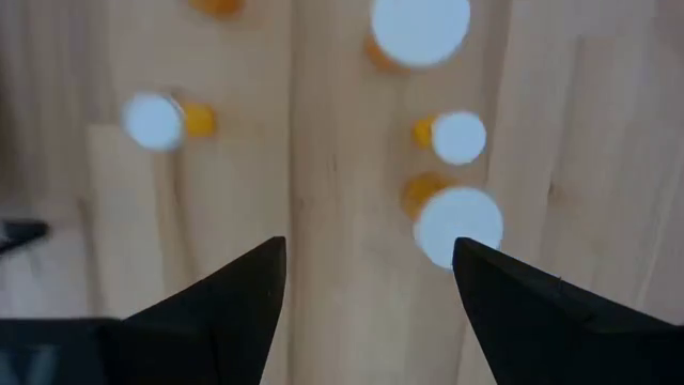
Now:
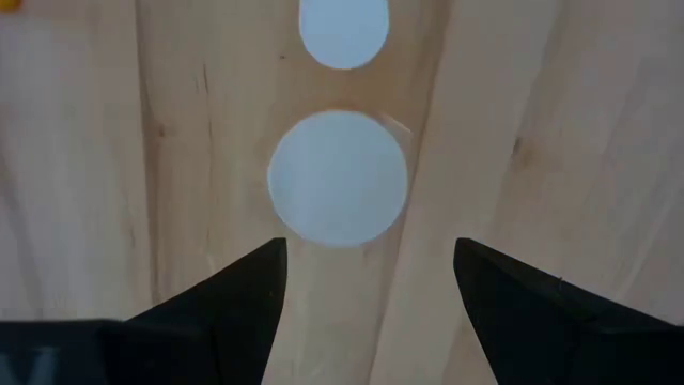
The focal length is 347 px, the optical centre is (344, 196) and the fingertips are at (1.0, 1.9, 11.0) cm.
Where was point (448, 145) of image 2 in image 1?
[503, 192]
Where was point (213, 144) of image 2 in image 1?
[340, 210]
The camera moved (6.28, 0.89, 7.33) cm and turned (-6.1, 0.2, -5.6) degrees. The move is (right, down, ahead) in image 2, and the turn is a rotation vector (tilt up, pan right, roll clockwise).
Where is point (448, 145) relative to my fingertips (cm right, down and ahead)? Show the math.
In image 1: (503, 192)
Lens distortion: small
Corrected for the turn = (503, 192) rotated by (6.1, -0.2, 5.6) degrees = (504, 171)
Shift in x = 504 - 448 = 56 px
Pixels from centre = 504 - 344 = 160 px
Depth = (focal length * move right - pixels from centre * move ahead) / shift = (347 * 6.28 - 160 * 7.33) / 56 = (2179.16 - 1172.8) / 56 = 1006.36 / 56 = 18.0 cm
Right of the camera = (x - centre x) * depth / focal length = (448 - 344) * 18.0 / 347 = 5.4 cm
Down from the camera = (y - centre y) * depth / focal length = (145 - 196) * 18.0 / 347 = -2.6 cm
From the fingertips = (right, down, depth) - fingertips = (5.4, -2.6, 18.0) - (1.0, 1.9, 11.0) = (4.4, -4.5, 7.0) cm
Would the fingertips close on that exact spot? no
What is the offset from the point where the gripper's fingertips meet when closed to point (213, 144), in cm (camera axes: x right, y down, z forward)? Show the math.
In image 1: (340, 210)
Lens distortion: small
Corrected for the turn = (340, 210) rotated by (6.1, -0.2, 5.6) degrees = (339, 173)
Shift in x = 339 - 213 = 126 px
Pixels from centre = 339 - 344 = -5 px
Depth = (focal length * move right - pixels from centre * move ahead) / shift = (347 * 6.28 - (-5) * 7.33) / 126 = (2179.16 - (-36.65)) / 126 = 2215.81 / 126 = 17.6 cm
Right of the camera = (x - centre x) * depth / focal length = (213 - 344) * 17.6 / 347 = -6.6 cm
Down from the camera = (y - centre y) * depth / focal length = (144 - 196) * 17.6 / 347 = -2.6 cm
From the fingertips = (right, down, depth) - fingertips = (-6.6, -2.6, 17.6) - (1.0, 1.9, 11.0) = (-7.6, -4.5, 6.6) cm
Would the fingertips close on that exact spot? no
